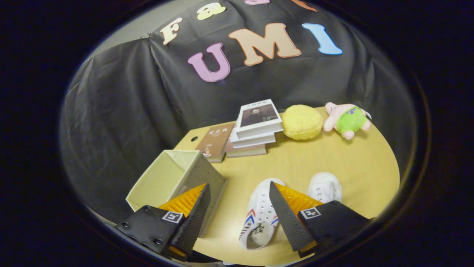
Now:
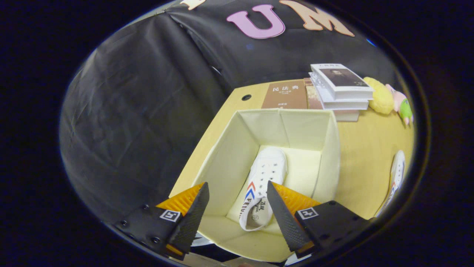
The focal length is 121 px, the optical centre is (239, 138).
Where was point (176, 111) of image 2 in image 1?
[142, 145]
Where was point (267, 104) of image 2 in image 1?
[200, 144]
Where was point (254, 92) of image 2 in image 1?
[200, 134]
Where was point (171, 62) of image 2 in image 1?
[142, 103]
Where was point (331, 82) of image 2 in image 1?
[240, 123]
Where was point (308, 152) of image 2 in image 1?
hidden
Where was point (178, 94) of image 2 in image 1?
[145, 132]
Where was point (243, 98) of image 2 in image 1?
[192, 140]
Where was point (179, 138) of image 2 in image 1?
[143, 167]
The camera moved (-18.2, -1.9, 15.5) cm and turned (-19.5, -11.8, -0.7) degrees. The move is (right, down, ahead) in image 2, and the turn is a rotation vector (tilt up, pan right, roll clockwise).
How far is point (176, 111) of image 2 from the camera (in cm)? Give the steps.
In image 1: (142, 145)
Lens distortion: too large to triangulate
Depth ≈ 59.3 cm
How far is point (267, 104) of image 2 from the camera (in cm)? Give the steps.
In image 1: (200, 144)
Lens distortion: too large to triangulate
Depth ≈ 44.9 cm
